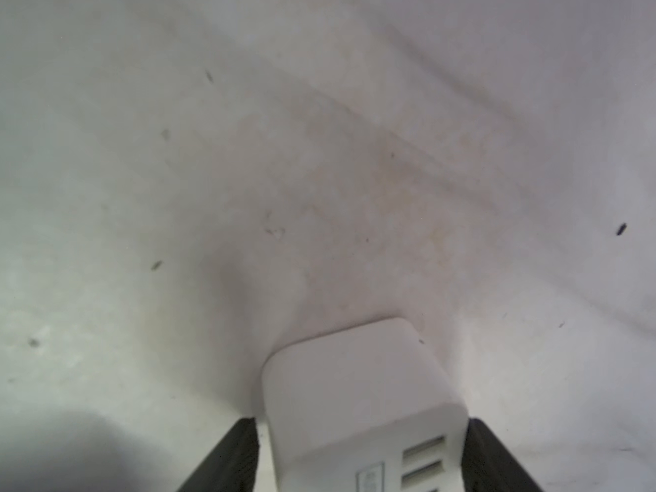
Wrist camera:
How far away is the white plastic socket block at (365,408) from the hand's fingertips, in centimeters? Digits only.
2.4
